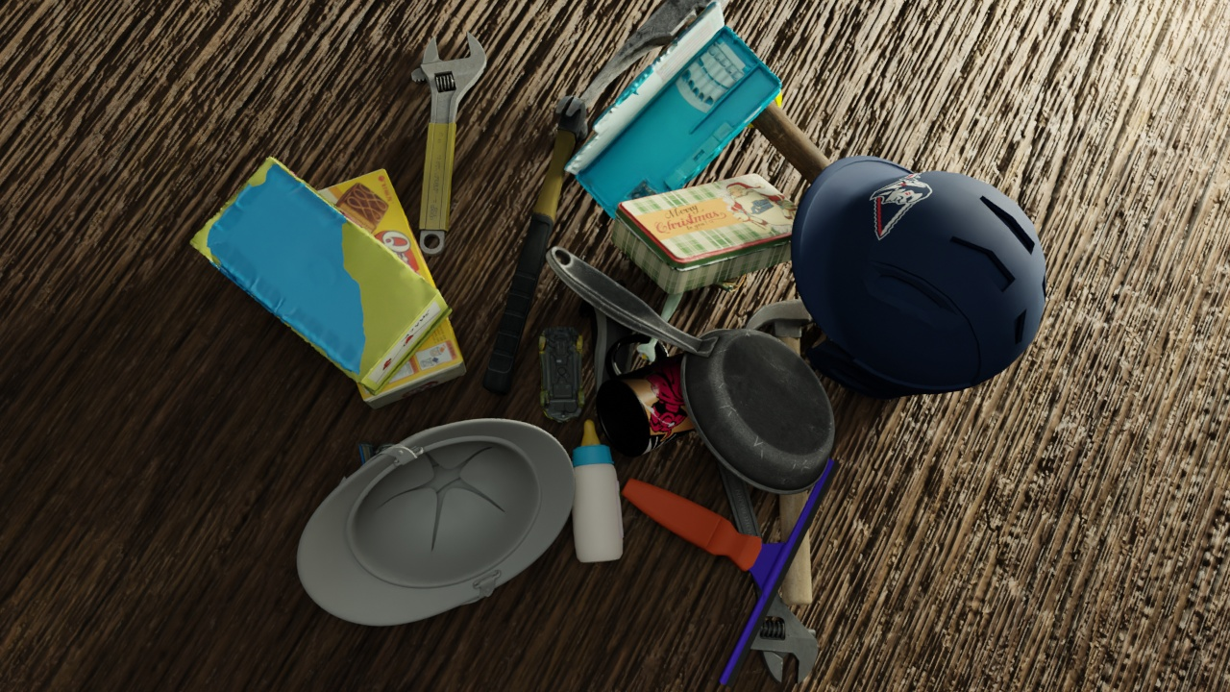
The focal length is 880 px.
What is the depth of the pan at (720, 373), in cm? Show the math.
Opposite edges: (562, 247), (777, 493)
True span ~ 32.6 cm
Apparent span = sqrt((777 - 562)**2 + (493 - 247)**2) = 327 px
Distance from the camera = focal length * true span / apparent span = 880 * 32.6 / 327 = 87.7 cm
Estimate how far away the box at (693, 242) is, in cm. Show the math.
Opposite edges: (615, 245), (795, 207)
True span ~ 19.4 cm
Apparent span = sqrt((795 - 615)**2 + (245 - 207)**2) = 184 px
Distance from the camera = focal length * true span / apparent span = 880 * 19.4 / 184 = 92.8 cm
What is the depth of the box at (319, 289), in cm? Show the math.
Opposite edges: (230, 199), (415, 351)
True span ~ 23.3 cm
Apparent span = sqrt((415 - 230)**2 + (351 - 199)**2) = 239 px
Distance from the camera = focal length * true span / apparent span = 880 * 23.3 / 239 = 85.8 cm
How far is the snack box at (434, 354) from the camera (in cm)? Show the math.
Opposite edges: (347, 181), (416, 393)
True span ~ 23.5 cm
Apparent span = sqrt((416 - 347)**2 + (393 - 181)**2) = 223 px
Distance from the camera = focal length * true span / apparent span = 880 * 23.5 / 223 = 92.7 cm
